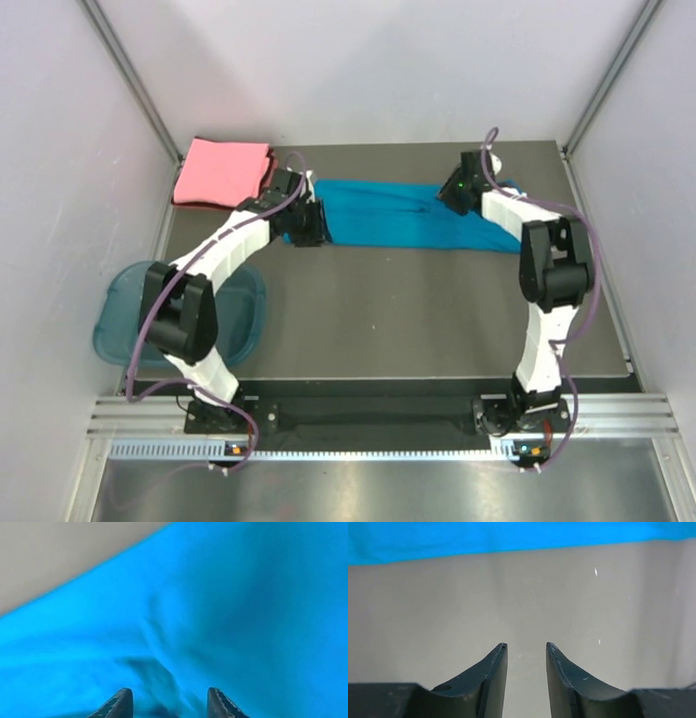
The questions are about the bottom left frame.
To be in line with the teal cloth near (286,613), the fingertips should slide 5.7 cm right.
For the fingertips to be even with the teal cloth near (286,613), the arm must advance 3.4 cm.
